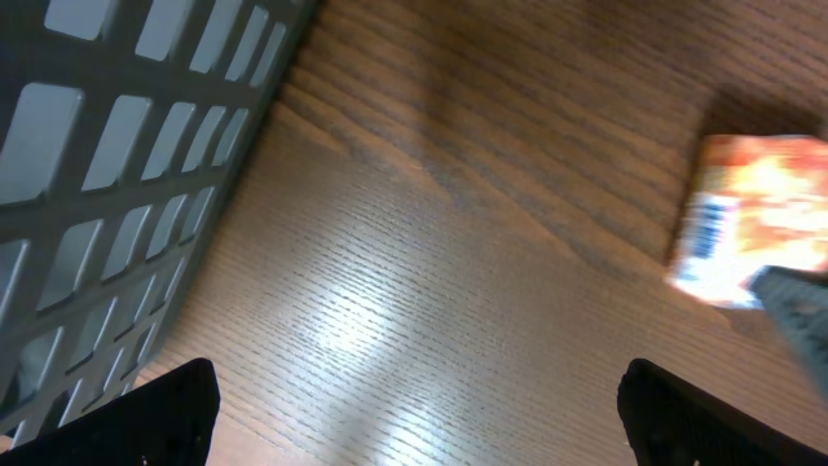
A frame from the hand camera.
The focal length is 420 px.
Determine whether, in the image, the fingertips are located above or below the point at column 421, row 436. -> Above
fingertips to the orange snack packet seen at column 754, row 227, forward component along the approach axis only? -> 4 in
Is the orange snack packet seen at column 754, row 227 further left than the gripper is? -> No
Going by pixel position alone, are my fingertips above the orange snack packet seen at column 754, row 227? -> No
